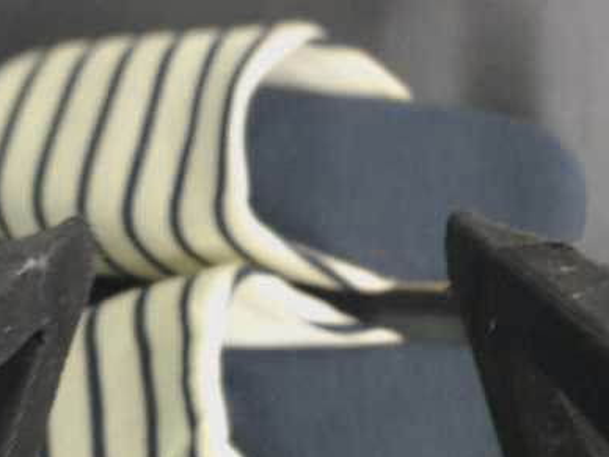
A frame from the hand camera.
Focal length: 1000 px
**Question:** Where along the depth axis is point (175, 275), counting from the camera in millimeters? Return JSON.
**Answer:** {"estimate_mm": 385}

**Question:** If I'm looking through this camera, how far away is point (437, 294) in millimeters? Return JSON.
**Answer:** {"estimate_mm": 389}

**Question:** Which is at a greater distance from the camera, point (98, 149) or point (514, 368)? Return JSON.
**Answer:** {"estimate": "point (98, 149)"}

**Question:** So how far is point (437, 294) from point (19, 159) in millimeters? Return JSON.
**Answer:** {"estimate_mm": 174}

